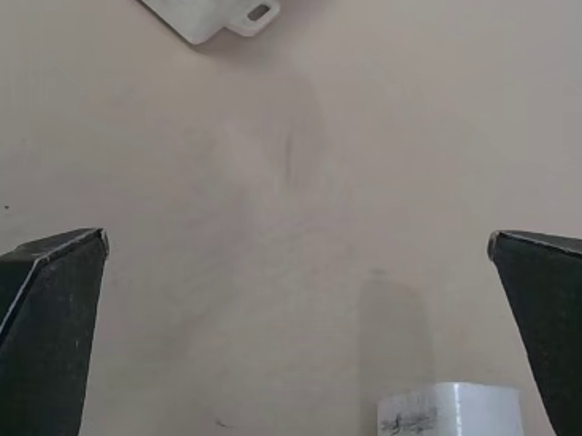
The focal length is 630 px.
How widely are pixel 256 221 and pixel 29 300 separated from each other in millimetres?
119

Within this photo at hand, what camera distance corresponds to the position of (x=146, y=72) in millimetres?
195

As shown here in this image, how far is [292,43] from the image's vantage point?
0.226 meters

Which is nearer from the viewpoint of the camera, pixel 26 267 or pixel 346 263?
pixel 26 267

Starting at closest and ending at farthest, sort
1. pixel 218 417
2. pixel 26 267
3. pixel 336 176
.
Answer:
pixel 26 267
pixel 218 417
pixel 336 176

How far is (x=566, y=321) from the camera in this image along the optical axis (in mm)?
85

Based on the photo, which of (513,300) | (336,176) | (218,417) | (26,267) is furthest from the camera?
(336,176)

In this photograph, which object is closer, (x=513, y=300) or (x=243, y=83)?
(x=513, y=300)

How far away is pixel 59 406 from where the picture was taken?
0.259 feet

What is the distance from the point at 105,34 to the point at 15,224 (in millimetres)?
75

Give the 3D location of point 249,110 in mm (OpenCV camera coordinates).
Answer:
(-14, -36, 205)

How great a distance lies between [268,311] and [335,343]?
0.021m

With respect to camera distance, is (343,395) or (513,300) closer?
(513,300)

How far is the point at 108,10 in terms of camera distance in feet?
0.652

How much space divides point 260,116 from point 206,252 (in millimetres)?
56

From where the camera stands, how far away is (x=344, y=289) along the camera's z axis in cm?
18.8

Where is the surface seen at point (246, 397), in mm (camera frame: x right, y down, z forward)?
(-11, 45, 159)

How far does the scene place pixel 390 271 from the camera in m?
0.198

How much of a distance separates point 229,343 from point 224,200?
44mm

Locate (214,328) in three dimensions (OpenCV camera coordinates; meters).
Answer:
(-0.020, 0.029, 0.163)

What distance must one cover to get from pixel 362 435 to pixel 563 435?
9.1 cm

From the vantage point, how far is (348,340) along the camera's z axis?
18.1 centimetres

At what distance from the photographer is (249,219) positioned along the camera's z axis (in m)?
0.186
